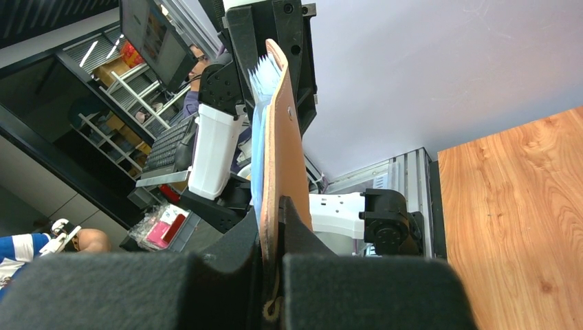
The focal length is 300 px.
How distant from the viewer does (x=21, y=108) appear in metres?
3.426

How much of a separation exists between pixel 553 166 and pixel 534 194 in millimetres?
65

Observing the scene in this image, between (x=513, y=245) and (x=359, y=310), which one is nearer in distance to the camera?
(x=359, y=310)

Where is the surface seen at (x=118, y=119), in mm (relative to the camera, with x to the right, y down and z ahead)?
(-2343, -605, 4046)

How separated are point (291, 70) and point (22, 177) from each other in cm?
443.6

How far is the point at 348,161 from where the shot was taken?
0.821 m

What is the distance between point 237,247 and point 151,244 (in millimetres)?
3659

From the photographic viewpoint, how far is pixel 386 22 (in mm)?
578

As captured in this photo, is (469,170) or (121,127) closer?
(469,170)

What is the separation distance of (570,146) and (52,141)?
180.42 inches

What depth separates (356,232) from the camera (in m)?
0.464

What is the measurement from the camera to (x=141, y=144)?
420.4cm

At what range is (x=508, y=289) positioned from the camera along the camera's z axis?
0.398 meters

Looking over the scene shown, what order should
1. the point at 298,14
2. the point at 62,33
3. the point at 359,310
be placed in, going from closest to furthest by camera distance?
the point at 359,310, the point at 298,14, the point at 62,33

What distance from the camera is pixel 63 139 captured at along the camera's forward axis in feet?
12.149

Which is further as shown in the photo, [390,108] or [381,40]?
[390,108]

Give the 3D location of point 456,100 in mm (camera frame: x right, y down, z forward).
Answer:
(361, -134, 630)

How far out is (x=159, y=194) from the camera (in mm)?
4360

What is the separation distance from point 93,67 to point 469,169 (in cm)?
447.7

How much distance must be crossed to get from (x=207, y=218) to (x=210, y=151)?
135 mm

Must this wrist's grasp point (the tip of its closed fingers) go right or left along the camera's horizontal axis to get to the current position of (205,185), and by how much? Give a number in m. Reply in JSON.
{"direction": "left", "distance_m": 0.126}

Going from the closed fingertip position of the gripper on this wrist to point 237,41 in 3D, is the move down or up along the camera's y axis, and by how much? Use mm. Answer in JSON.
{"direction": "up", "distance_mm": 115}

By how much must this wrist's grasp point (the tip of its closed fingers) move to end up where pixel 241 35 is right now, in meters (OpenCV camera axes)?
(-0.031, -0.120, 0.082)

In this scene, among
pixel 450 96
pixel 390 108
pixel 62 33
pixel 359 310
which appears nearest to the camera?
pixel 359 310

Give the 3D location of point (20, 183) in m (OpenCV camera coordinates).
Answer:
(-3.152, 0.235, 3.447)

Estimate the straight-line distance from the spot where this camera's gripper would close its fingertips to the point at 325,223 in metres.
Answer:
0.346

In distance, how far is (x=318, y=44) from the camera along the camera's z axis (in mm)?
645
